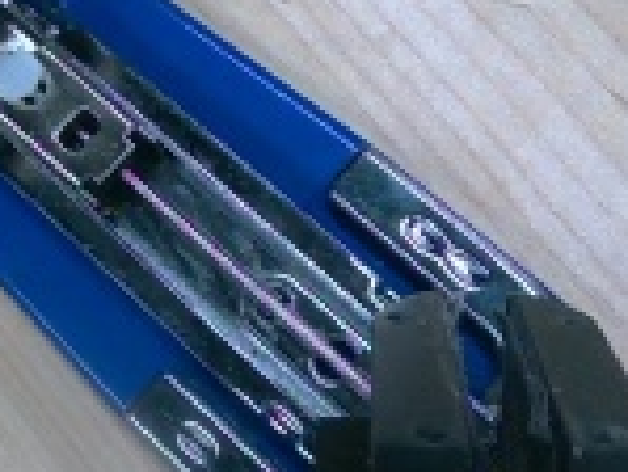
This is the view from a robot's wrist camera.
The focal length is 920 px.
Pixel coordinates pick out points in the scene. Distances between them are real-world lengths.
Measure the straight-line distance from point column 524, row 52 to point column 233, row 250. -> around 59 millimeters
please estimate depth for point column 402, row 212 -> around 139 millimeters
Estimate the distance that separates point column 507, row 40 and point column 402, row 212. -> around 38 millimeters
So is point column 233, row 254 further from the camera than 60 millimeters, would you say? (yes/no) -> yes
